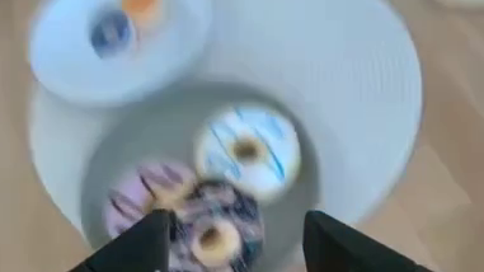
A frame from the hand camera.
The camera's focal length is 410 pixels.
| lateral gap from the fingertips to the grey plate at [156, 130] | left: 5.2 centimeters |
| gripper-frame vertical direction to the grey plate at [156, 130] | down |
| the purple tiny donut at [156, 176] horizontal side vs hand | left |
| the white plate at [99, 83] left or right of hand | left |
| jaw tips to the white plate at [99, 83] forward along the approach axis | 31.5 centimeters |
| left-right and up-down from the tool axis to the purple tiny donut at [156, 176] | left: 4.7 centimeters, down: 6.6 centimeters |
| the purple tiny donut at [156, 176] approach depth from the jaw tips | 21.0 centimeters |
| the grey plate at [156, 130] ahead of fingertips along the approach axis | 26.4 centimeters |
